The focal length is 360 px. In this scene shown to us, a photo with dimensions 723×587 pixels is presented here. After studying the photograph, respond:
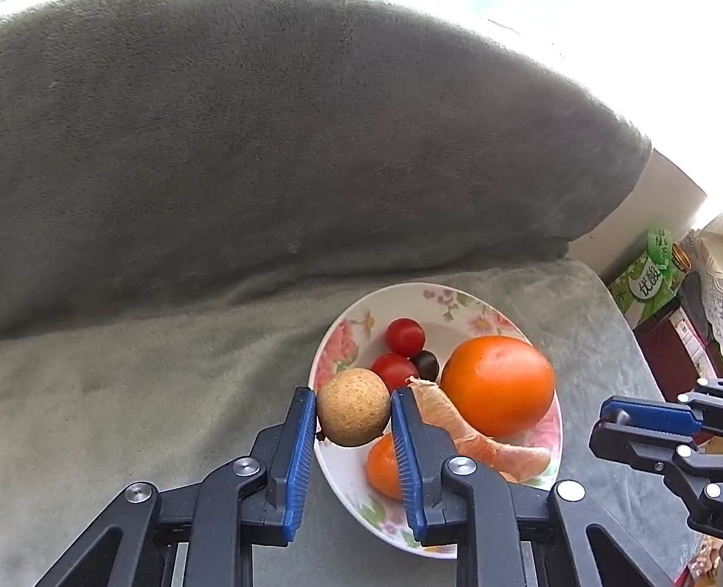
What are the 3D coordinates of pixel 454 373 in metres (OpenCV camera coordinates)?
(0.055, 0.047, 0.204)

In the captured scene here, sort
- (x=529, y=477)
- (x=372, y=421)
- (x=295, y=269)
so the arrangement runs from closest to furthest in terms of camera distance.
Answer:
(x=372, y=421), (x=529, y=477), (x=295, y=269)

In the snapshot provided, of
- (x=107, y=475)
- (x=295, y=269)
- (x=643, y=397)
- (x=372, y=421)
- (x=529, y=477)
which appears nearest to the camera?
(x=372, y=421)

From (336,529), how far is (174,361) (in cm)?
13.7

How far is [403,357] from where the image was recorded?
0.704 feet

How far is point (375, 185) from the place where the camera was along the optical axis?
0.724ft

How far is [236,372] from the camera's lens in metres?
0.203

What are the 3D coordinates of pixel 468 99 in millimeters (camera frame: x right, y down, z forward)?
(63, -115, 184)

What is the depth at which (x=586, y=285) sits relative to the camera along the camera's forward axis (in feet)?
1.236

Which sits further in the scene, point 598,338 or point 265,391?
point 598,338

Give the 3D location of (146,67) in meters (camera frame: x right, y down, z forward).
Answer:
(-0.086, -0.093, 0.106)

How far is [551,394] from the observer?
20.0cm

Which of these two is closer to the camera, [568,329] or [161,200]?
[161,200]

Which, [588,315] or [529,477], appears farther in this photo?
[588,315]

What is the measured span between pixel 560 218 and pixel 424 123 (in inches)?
8.88

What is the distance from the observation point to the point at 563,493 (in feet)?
0.207

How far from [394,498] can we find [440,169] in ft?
0.670

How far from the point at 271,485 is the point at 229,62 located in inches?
6.03

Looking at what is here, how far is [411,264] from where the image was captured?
299mm

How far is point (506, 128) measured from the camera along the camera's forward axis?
0.213 meters

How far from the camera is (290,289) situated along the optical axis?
26.6cm

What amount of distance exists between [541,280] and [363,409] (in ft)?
1.026

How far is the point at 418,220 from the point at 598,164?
0.651ft
